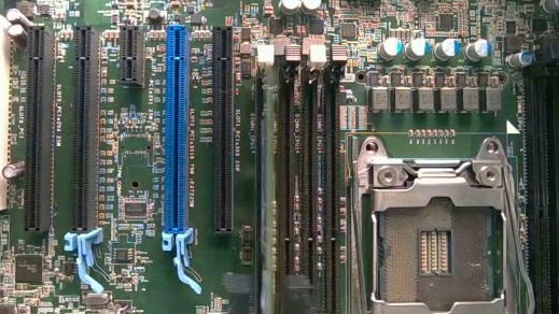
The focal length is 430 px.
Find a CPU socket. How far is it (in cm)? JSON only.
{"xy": [437, 239], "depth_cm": 19.2}
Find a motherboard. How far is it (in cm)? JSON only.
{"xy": [141, 185], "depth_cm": 19.3}
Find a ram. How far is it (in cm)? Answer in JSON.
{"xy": [270, 185], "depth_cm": 19.2}
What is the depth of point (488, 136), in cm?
19.7
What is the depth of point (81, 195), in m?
0.185
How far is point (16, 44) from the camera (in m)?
0.194
